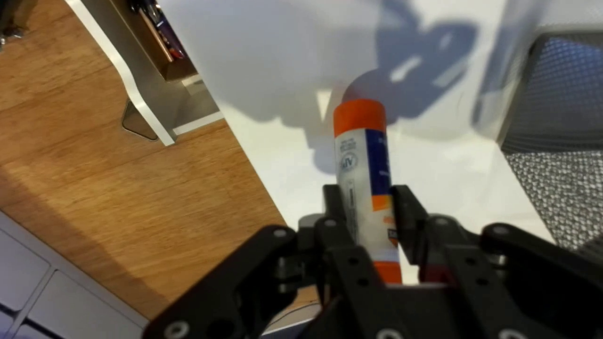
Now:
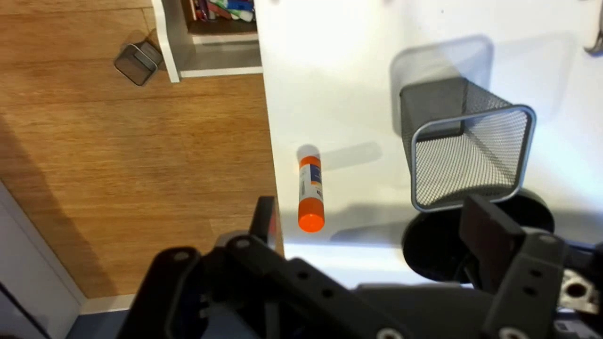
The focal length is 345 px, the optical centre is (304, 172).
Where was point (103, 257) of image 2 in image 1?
hidden
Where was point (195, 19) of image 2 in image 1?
[170, 60]
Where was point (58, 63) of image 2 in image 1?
[74, 138]
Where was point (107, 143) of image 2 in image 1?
[147, 201]
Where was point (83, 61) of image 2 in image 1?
[96, 129]
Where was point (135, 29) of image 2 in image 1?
hidden
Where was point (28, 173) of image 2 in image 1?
[87, 247]
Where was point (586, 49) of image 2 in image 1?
out of view
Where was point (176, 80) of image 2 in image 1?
[169, 142]
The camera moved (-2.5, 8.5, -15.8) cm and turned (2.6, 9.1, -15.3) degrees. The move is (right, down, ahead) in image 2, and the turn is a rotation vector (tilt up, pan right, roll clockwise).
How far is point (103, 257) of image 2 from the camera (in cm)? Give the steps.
Match in image 1: hidden, so can't triangulate
Depth by eye ≈ 160.8 cm
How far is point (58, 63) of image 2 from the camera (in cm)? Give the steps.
Match in image 1: (74, 138)
Lens distortion: small
With the camera's turn undone = (74, 138) rotated by (-2.6, -9.1, 15.3) degrees = (6, 76)
Parallax in x = 6 - 58 = -52 px
Pixels from centre = 6 - 304 = -298 px
Depth = (focal length * move right - pixels from centre * move ahead) / parallax = (345 * (-2.5) - (-298) * (-15.8)) / (-52) = (-862.5 - 4708.4) / (-52) = -5570.9 / (-52) = 107.1 cm
